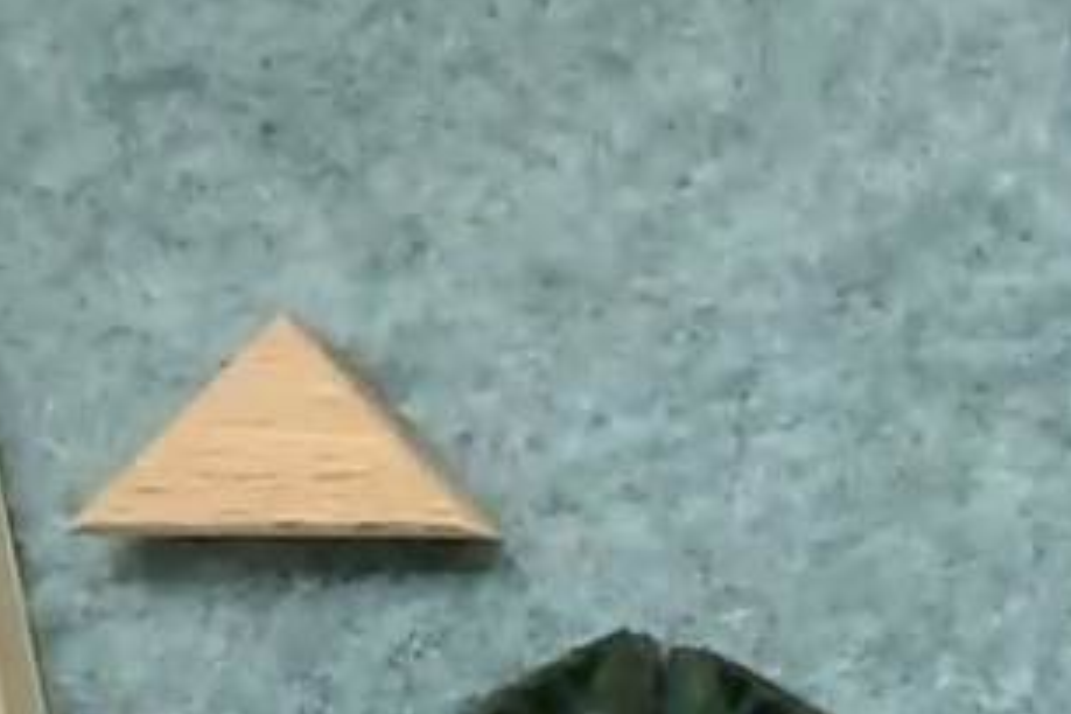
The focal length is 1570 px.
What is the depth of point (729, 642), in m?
0.173
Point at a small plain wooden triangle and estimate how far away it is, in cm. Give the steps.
Location: (285, 449)
Opposite edges: (286, 538), (289, 321)
Apparent size = √((289 − 286)² + (538 − 321)²) = 217 px
Physical size ≈ 2.4 cm
Depth = focal length × physical size ÷ apparent size = 1570 × 2.4 ÷ 217 = 17.4 cm
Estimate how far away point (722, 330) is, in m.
0.180
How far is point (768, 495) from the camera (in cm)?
17.6
